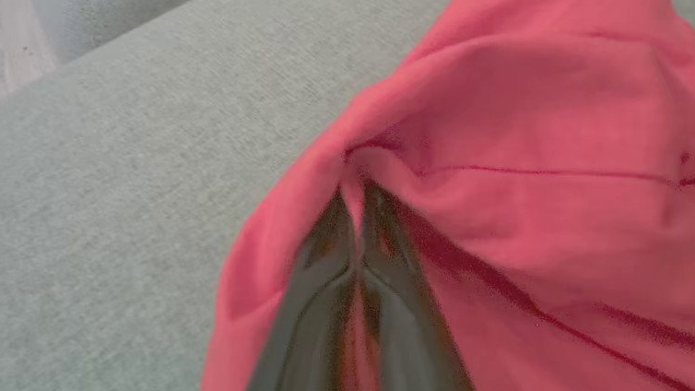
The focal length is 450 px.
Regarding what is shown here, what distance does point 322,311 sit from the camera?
73mm

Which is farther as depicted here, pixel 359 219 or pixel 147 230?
pixel 147 230

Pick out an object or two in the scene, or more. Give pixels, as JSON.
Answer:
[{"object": "garment", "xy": [594, 179]}]

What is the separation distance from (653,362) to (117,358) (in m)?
0.136

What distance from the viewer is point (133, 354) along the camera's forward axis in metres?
0.130

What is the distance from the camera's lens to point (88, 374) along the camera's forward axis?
0.421 feet

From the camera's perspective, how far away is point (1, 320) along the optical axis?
0.142m

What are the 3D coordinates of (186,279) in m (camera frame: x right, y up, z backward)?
(-0.049, -0.025, -0.139)

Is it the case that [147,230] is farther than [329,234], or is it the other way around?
[147,230]

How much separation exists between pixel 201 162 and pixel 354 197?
0.291 feet

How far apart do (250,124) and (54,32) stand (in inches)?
13.52

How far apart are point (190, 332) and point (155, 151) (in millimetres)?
75

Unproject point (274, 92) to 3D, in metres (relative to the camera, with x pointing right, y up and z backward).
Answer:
(-0.029, 0.042, -0.180)

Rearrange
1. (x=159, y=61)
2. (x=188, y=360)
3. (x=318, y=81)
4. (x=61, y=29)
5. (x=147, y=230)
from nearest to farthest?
(x=188, y=360) < (x=147, y=230) < (x=318, y=81) < (x=159, y=61) < (x=61, y=29)

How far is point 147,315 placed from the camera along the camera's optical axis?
0.135m

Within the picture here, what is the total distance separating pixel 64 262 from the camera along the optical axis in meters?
0.151

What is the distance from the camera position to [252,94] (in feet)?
0.596

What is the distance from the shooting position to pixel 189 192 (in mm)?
158
